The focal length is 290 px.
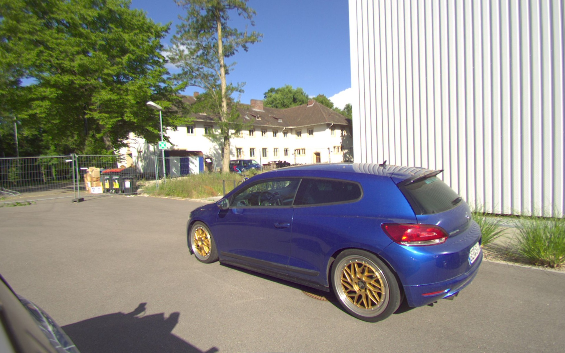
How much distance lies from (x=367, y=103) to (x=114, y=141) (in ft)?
63.6

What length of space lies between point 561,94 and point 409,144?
2633 mm

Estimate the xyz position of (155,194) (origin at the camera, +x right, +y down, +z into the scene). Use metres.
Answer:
(-6.18, 0.91, 14.83)

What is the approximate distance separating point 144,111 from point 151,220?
1353cm

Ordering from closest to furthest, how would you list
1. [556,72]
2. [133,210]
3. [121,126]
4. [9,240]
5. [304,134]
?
[556,72], [9,240], [133,210], [121,126], [304,134]

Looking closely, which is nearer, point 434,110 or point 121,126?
point 434,110

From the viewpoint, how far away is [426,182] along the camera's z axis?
2.61 metres

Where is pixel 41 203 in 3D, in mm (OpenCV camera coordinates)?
(-10036, 1146, 12476)

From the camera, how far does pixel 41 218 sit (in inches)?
319

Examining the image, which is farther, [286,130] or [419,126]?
[286,130]

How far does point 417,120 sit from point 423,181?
466 cm

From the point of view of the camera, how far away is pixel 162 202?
37.3 feet

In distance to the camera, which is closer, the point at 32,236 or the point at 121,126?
the point at 32,236

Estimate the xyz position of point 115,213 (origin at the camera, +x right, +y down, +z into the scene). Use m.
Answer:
(-4.80, 1.10, 8.68)

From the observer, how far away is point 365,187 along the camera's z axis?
2.73 meters

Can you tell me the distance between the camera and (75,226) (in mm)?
6926

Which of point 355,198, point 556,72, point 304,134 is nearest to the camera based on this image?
point 355,198

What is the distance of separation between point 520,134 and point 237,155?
42.2m

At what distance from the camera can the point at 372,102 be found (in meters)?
7.39

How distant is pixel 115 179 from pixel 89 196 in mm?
1676

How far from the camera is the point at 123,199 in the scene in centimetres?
1287

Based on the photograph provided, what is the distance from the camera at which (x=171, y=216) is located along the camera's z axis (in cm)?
776

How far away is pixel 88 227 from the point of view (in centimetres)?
674
